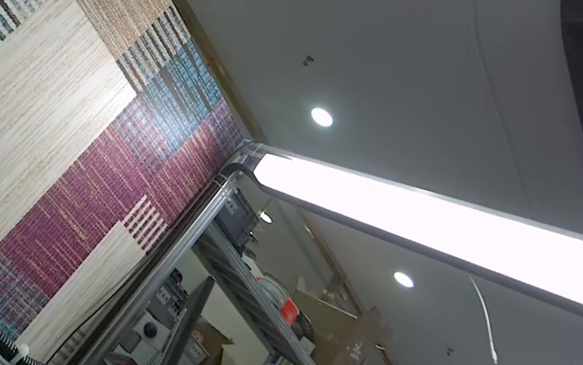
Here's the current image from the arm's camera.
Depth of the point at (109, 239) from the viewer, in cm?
78.7 centimetres
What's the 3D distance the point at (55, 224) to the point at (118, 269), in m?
0.152 metres
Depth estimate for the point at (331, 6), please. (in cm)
227.6 centimetres
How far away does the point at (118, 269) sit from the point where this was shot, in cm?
81.8 centimetres
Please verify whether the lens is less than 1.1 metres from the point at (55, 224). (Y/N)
Y
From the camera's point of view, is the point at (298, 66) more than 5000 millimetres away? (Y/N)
N
